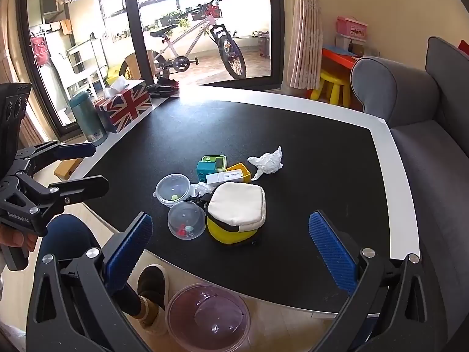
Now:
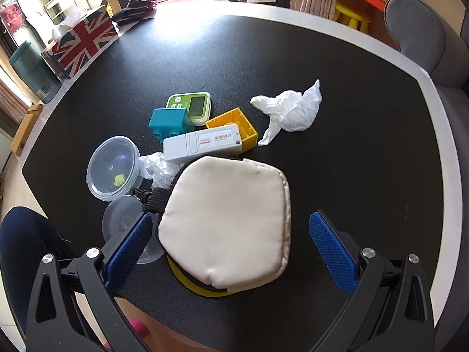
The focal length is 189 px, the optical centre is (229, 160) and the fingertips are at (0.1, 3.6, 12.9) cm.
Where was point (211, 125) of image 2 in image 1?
[228, 170]
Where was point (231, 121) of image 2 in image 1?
[238, 168]
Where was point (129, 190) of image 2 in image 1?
[185, 199]
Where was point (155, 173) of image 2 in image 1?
[201, 190]
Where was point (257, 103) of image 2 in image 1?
[251, 160]
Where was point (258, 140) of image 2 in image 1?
[251, 178]
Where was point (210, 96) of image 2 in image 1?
[226, 157]
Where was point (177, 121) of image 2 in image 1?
[211, 167]
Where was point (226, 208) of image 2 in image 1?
[237, 199]
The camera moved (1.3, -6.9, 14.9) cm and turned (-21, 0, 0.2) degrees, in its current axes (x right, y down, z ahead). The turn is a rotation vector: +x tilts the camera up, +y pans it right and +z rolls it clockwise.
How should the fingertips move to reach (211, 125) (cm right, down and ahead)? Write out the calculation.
In image 1: (228, 170)
Lens distortion: small
Without the rotation = (228, 170) rotated by (21, 0, -0.2) degrees = (228, 99)
Disparity in y = 99 - 125 = -26 px
Pixels from centre = 99 - 160 = -61 px
Depth = (focal length * move down - pixels from centre * move ahead) / disparity = (189 * (-6.9) - (-61) * 14.9) / (-26) = (-1304.1 - (-908.9)) / (-26) = -395.2 / (-26) = 15.2 cm
Right of the camera = (x - centre x) * depth / focal length = (211 - 229) * 15.2 / 189 = -1.4 cm
Down from the camera = (y - centre y) * depth / focal length = (125 - 160) * 15.2 / 189 = -2.8 cm
From the fingertips = (right, down, depth) - fingertips = (-1.4, -2.8, 15.2) - (0.1, 3.6, 12.9) = (-1.5, -6.4, 2.3) cm
Between the fingers? no
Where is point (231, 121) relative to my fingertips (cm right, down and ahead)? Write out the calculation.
In image 1: (238, 168)
Lens distortion: too large to triangulate
Estimated depth: about 15.2 cm
Right of the camera = (x - centre x) * depth / focal length = (231 - 229) * 15.2 / 189 = 0.2 cm
Down from the camera = (y - centre y) * depth / focal length = (121 - 160) * 15.2 / 189 = -3.1 cm
From the fingertips = (right, down, depth) - fingertips = (0.2, -3.1, 15.2) - (0.1, 3.6, 12.9) = (0.1, -6.7, 2.3) cm
Between the fingers? no
